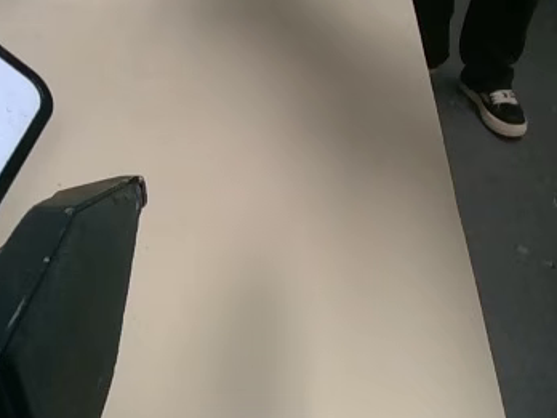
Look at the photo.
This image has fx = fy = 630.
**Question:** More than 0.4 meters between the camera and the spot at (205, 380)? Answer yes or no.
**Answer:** No.

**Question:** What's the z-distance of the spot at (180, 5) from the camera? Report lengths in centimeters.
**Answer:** ~32.6 centimeters.

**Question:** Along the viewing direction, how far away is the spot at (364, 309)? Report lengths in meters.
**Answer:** ~0.220 meters.

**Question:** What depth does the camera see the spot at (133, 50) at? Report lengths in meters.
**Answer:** ~0.295 meters.

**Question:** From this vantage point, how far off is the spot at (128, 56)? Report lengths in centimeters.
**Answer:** ~29.1 centimeters.

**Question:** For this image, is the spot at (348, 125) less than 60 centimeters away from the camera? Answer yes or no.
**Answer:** Yes.

